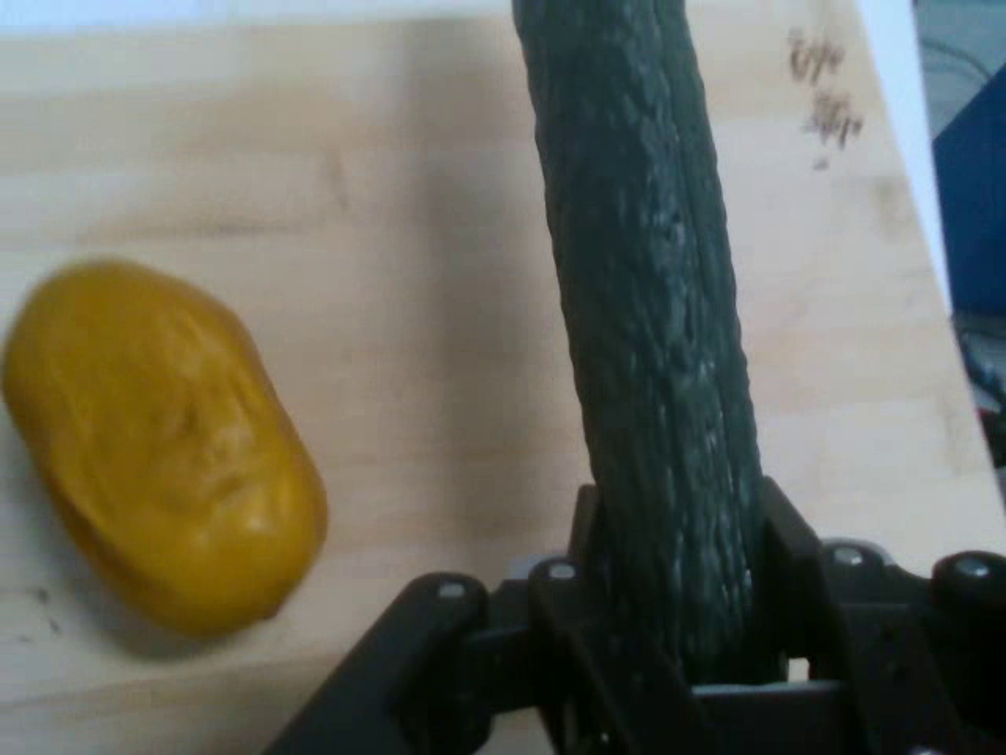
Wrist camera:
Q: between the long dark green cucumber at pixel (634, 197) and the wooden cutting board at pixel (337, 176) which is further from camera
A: The wooden cutting board.
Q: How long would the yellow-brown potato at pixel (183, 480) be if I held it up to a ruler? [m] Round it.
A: Roughly 0.09 meters.
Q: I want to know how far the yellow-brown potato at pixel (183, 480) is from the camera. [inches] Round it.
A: Roughly 8 inches.
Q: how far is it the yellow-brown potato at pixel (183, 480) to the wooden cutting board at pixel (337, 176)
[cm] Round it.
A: Roughly 12 centimeters.
